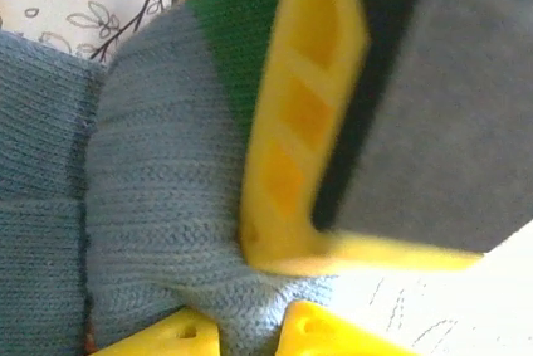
L/R of the sock seen at x=166, y=151 w.r.t. gripper = left
the sock seen at x=166, y=151 height off gripper centerline, wrist view (mm) = 35 up
